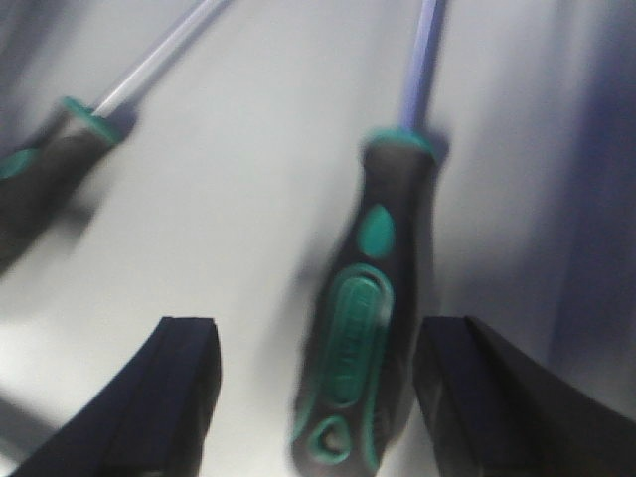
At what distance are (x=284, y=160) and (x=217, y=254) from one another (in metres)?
0.05

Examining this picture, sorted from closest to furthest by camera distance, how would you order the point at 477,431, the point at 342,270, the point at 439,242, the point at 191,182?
the point at 477,431 → the point at 342,270 → the point at 439,242 → the point at 191,182

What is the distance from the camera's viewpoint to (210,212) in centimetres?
20.1

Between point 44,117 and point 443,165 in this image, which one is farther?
point 44,117

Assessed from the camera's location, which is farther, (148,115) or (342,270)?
(148,115)

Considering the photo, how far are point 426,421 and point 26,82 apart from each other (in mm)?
215

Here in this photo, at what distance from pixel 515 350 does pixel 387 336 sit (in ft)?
0.17

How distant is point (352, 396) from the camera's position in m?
0.14

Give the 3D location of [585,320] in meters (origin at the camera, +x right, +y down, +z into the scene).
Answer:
(0.088, 0.032, 0.161)

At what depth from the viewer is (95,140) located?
0.700ft

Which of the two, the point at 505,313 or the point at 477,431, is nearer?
the point at 477,431

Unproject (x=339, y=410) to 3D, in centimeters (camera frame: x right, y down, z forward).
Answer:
(0.6, 5.3, 13.9)

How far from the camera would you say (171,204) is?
8.06 inches

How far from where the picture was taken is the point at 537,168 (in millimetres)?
177

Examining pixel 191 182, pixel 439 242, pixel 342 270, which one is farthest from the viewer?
pixel 191 182

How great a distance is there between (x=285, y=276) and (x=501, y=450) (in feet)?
0.39

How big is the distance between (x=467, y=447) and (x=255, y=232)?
0.13 metres

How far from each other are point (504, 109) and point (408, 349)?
9.9cm

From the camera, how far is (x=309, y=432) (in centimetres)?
13.9

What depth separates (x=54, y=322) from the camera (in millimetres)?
203

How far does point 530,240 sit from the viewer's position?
0.561 ft

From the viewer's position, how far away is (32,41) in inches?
8.88

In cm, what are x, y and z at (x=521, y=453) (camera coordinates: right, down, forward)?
(3.1, 3.5, 7.5)
